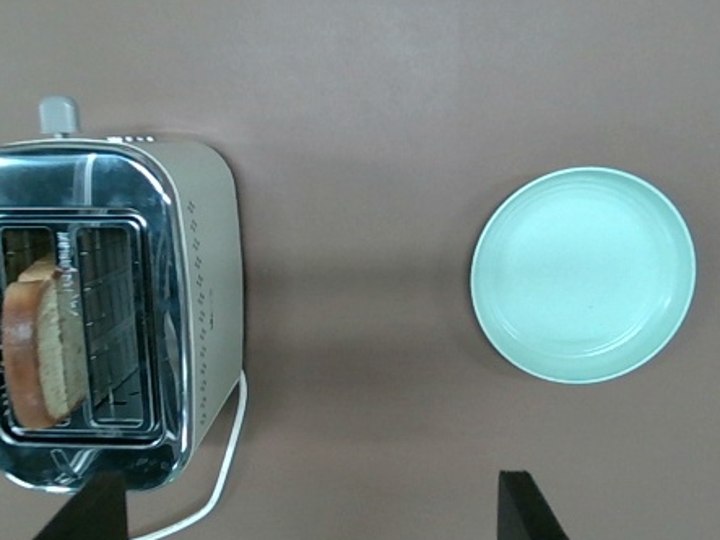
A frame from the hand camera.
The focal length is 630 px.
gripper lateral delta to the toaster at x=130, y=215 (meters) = 0.136 left
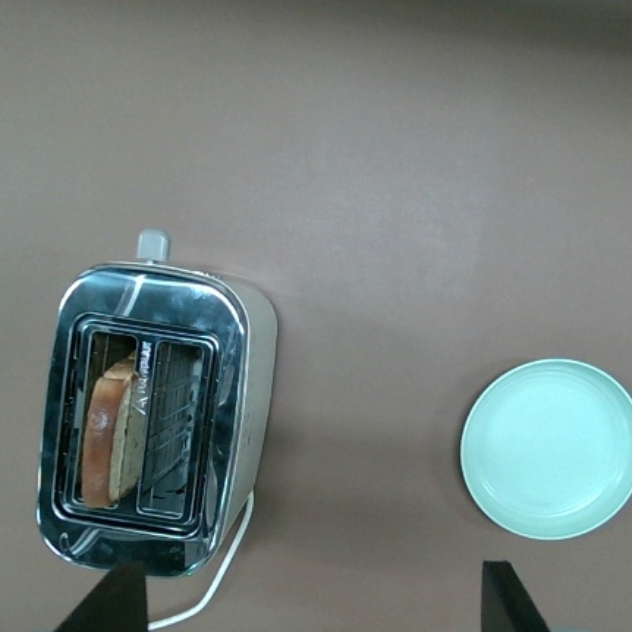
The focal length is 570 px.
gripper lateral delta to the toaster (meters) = 0.115 left
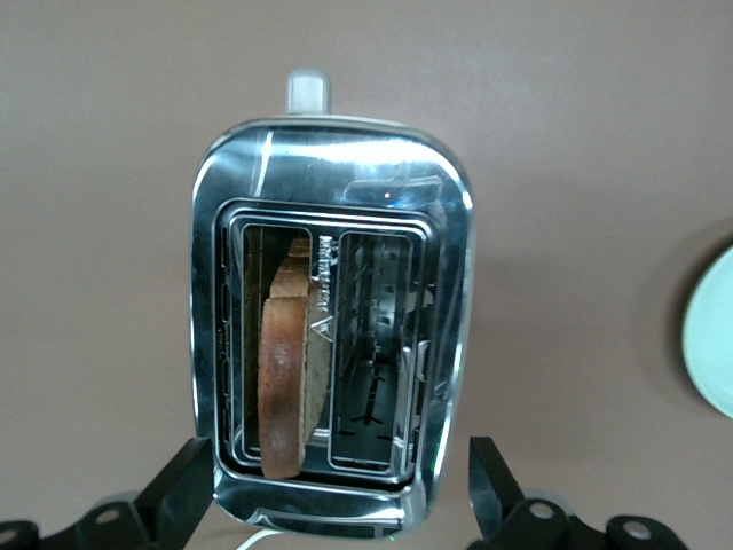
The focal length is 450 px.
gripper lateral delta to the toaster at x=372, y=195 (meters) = 0.011 right
